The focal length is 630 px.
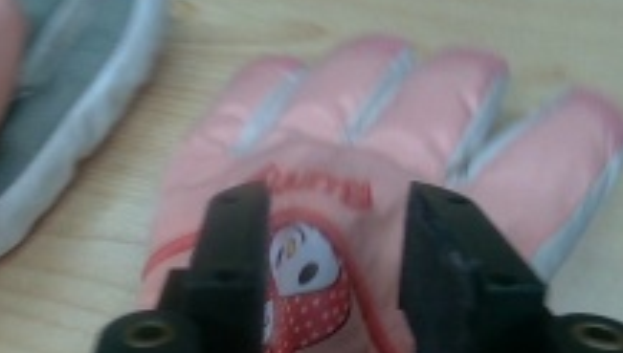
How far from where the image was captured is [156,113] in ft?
0.68

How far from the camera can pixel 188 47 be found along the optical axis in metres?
0.22

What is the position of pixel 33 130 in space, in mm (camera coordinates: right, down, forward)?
(-80, -13, 175)

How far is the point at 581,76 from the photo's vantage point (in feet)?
0.72

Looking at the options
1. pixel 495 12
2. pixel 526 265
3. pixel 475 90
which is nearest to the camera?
pixel 526 265

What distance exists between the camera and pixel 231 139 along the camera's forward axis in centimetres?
17.3

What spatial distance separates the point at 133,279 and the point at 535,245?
10.8 centimetres

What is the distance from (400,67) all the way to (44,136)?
104 millimetres

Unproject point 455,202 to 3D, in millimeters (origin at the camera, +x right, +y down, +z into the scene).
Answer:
(22, 4, 98)

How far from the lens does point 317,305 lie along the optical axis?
126 mm

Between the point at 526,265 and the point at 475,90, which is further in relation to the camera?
the point at 475,90

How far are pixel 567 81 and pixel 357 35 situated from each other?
7.3 centimetres

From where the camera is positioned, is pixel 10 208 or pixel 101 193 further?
pixel 101 193

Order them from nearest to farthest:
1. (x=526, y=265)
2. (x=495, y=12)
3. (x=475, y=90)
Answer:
(x=526, y=265) < (x=475, y=90) < (x=495, y=12)

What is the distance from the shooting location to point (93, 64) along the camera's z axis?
185 millimetres

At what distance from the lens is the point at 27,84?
182mm

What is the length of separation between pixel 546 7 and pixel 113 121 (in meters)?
0.16

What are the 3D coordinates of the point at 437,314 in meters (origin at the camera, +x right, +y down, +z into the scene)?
(0.017, 0.019, 0.086)

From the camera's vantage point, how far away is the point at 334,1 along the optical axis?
0.782ft

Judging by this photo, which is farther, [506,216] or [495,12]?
[495,12]

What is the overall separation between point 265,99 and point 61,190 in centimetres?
6.8

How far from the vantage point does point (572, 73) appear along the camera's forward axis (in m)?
0.22

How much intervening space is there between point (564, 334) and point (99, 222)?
0.485ft
